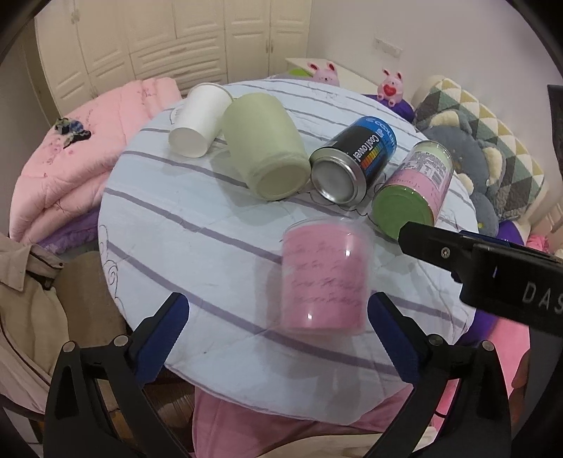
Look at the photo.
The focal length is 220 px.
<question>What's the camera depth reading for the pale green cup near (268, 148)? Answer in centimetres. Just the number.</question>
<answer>17.4</answer>
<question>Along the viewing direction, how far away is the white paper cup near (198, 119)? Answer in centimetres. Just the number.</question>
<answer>21.1</answer>
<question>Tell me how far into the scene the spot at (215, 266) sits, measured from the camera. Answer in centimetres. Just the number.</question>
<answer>17.2</answer>
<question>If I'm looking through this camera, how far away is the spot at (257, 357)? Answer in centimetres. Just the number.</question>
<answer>13.5</answer>
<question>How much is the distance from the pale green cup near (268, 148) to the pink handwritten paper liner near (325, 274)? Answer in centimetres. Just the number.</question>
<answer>11.6</answer>
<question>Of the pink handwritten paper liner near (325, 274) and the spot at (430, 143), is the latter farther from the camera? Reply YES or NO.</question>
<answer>YES</answer>
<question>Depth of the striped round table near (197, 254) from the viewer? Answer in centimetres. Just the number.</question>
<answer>17.7</answer>
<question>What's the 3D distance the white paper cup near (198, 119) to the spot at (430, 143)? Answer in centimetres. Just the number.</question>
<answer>27.9</answer>
